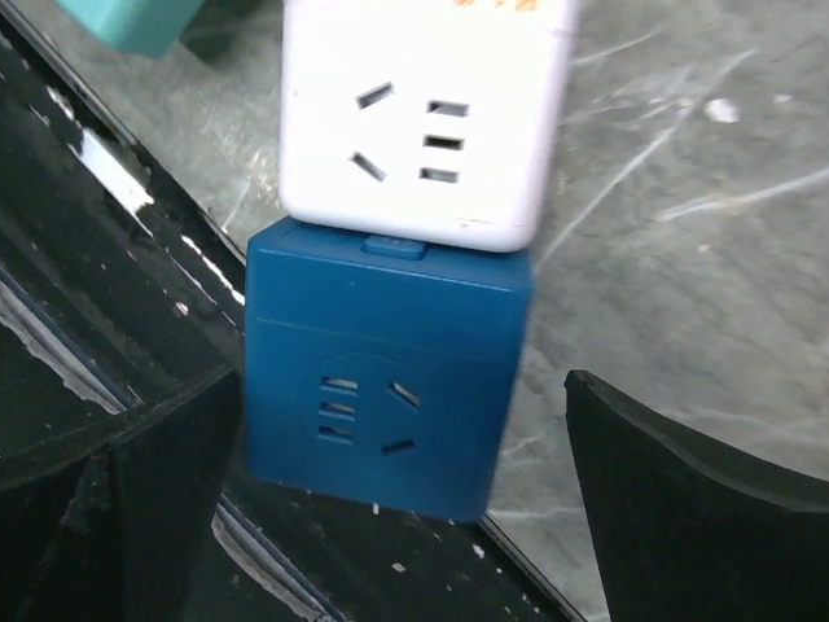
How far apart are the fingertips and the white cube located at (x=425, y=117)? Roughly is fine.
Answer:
7 cm
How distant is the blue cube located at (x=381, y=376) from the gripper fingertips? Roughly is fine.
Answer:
3 cm
